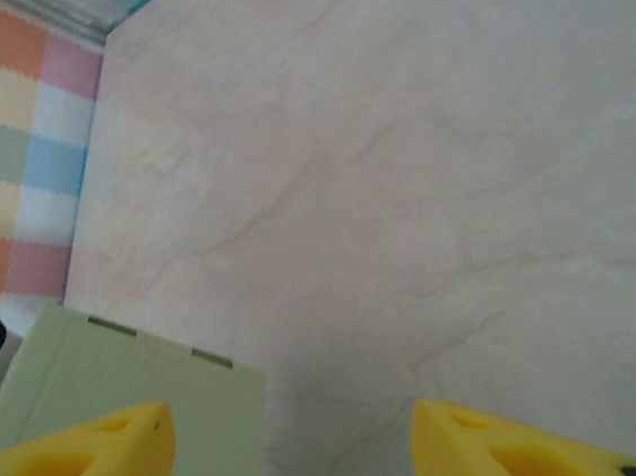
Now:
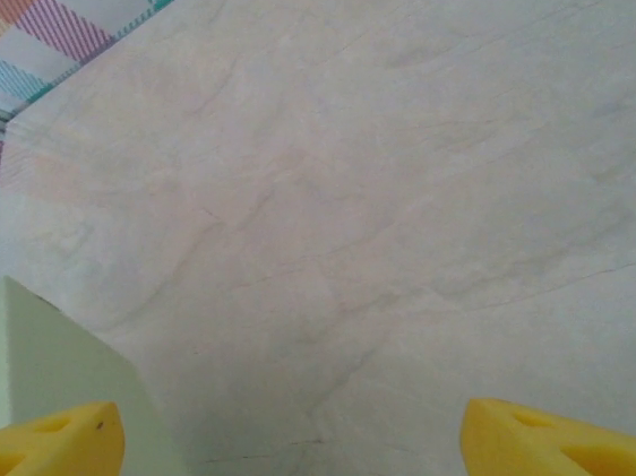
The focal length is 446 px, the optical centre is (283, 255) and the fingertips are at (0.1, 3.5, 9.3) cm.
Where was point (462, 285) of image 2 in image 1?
[632, 252]
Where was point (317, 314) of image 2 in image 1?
[436, 265]
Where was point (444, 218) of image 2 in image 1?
[619, 169]
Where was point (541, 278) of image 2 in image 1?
out of view
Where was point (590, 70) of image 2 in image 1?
out of view
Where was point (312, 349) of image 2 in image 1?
[426, 303]
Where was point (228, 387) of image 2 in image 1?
[325, 329]
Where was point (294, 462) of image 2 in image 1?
[391, 416]
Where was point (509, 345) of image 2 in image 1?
out of view
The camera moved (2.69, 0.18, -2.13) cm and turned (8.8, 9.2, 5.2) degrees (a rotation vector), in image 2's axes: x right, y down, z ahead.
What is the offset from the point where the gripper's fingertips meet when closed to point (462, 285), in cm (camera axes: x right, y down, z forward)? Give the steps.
Match in image 1: (632, 252)
Lens distortion: small
Corrected for the turn = (632, 252) rotated by (-8.8, -9.2, -5.2) degrees = (532, 292)
Disparity in x = 532 - 462 = 70 px
Pixels from centre = 532 - 283 = 249 px
Depth = (focal length * move right - pixels from centre * move ahead) / disparity = (446 * 2.69 - 249 * (-2.13)) / 70 = (1199.74 - (-530.37)) / 70 = 1730.11 / 70 = 24.7 cm
Right of the camera = (x - centre x) * depth / focal length = (462 - 283) * 24.7 / 446 = 9.9 cm
Down from the camera = (y - centre y) * depth / focal length = (285 - 255) * 24.7 / 446 = 1.7 cm
From the fingertips = (right, down, depth) - fingertips = (9.9, 1.7, 24.7) - (0.1, 3.5, 9.3) = (9.8, -1.8, 15.4) cm
Would the fingertips close on that exact spot? no
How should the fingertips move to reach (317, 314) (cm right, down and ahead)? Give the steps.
Match in image 1: (436, 265)
Lens distortion: small
Corrected for the turn = (436, 265) rotated by (-8.8, -9.2, -5.2) degrees = (364, 322)
Disparity in x = 364 - 317 = 47 px
Pixels from centre = 364 - 283 = 81 px
Depth = (focal length * move right - pixels from centre * move ahead) / disparity = (446 * 2.69 - 81 * (-2.13)) / 47 = (1199.74 - (-172.53)) / 47 = 1372.27 / 47 = 29.2 cm
Right of the camera = (x - centre x) * depth / focal length = (317 - 283) * 29.2 / 446 = 2.2 cm
Down from the camera = (y - centre y) * depth / focal length = (314 - 255) * 29.2 / 446 = 3.9 cm
From the fingertips = (right, down, depth) - fingertips = (2.2, 3.9, 29.2) - (0.1, 3.5, 9.3) = (2.1, 0.4, 19.9) cm
Would the fingertips close on that exact spot? no
